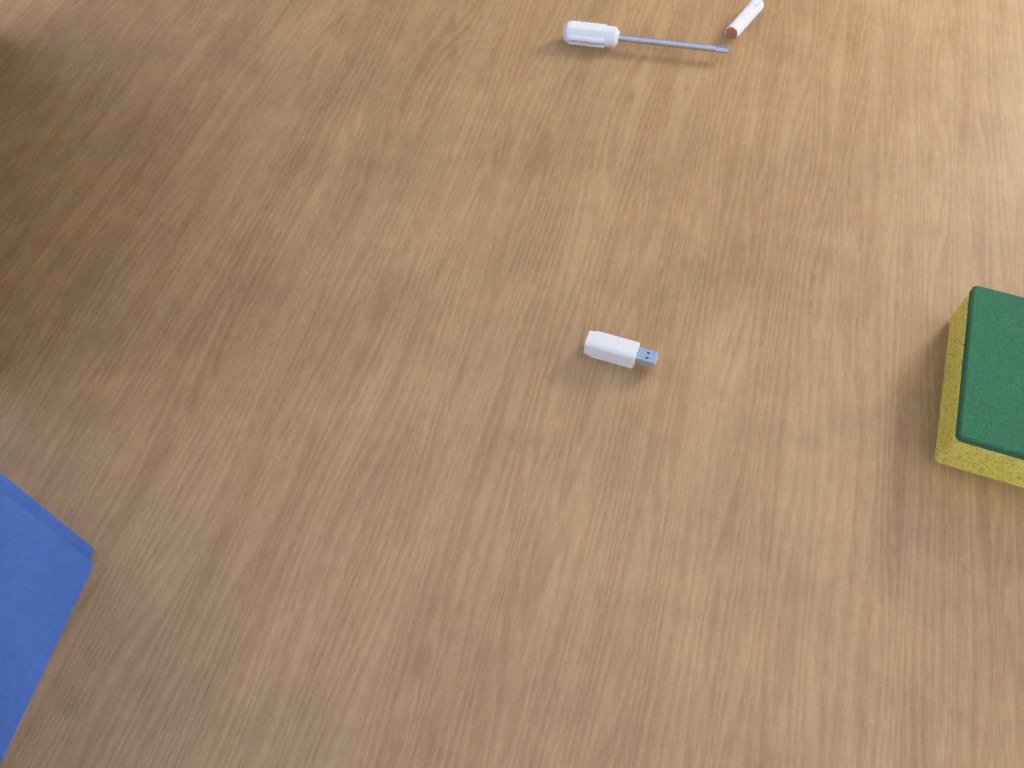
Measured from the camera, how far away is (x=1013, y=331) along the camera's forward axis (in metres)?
0.465

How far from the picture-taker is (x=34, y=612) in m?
0.390

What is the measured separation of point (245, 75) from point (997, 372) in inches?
21.48

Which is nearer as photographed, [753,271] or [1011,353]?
[1011,353]

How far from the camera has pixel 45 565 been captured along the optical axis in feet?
1.288

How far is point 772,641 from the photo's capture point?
0.409 m

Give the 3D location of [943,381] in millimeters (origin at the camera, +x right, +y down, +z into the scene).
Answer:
(249, -1, 483)

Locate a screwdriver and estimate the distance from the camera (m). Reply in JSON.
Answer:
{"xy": [612, 38], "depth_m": 0.632}

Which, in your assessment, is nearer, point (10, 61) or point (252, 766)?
point (252, 766)

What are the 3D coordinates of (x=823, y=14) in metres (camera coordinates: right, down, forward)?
(0.247, -0.293, 0.663)

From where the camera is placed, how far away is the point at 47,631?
402mm

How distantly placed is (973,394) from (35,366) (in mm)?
530

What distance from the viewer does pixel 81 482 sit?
1.498ft

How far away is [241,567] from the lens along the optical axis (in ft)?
1.413

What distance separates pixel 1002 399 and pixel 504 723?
1.008ft

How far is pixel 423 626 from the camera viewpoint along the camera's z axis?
414 millimetres

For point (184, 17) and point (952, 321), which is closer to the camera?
point (952, 321)

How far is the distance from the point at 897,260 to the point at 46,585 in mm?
516
